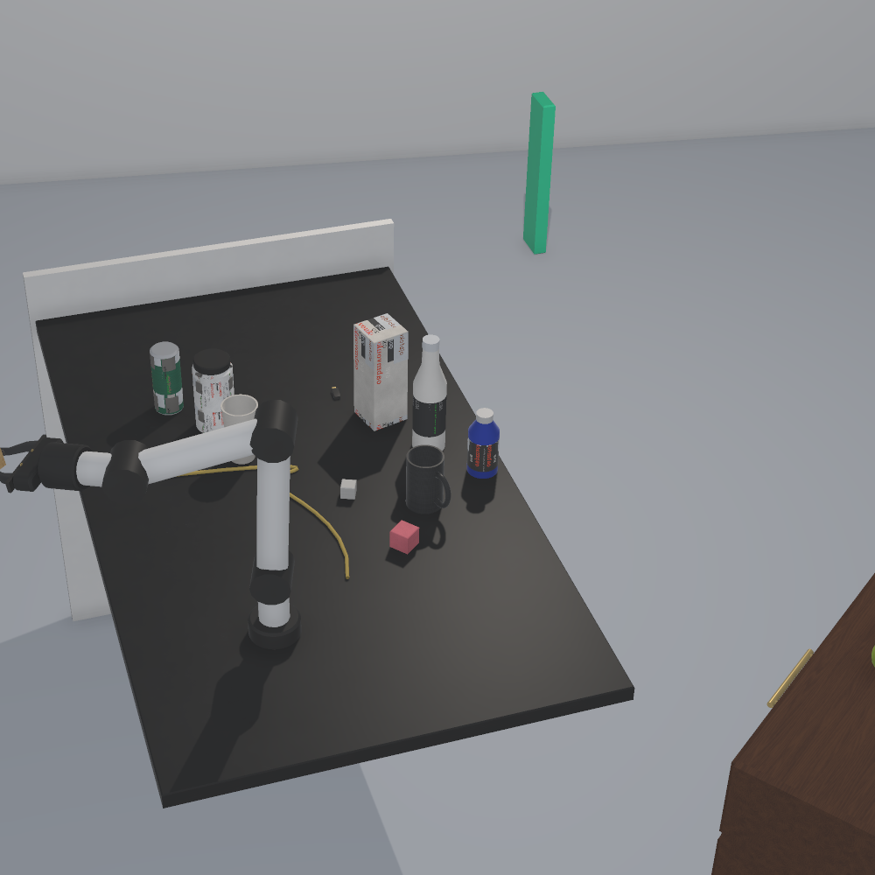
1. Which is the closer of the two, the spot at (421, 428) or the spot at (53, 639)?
spot at (421, 428)
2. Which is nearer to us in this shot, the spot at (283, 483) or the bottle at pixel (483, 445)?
spot at (283, 483)
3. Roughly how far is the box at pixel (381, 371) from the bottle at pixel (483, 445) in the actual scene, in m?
0.24
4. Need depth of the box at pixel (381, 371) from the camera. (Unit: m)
3.13
